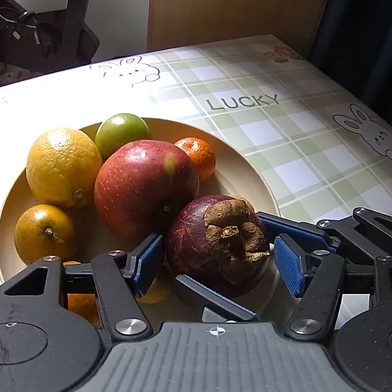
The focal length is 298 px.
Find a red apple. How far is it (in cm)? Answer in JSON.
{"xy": [145, 187], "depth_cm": 15.7}
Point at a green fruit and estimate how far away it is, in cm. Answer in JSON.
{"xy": [121, 133], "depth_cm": 20.4}
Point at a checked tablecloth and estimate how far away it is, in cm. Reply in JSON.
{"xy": [304, 139], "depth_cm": 30.3}
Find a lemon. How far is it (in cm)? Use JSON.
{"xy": [63, 165], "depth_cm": 16.6}
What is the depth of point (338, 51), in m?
0.48
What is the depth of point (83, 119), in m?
0.27
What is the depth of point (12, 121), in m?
0.26
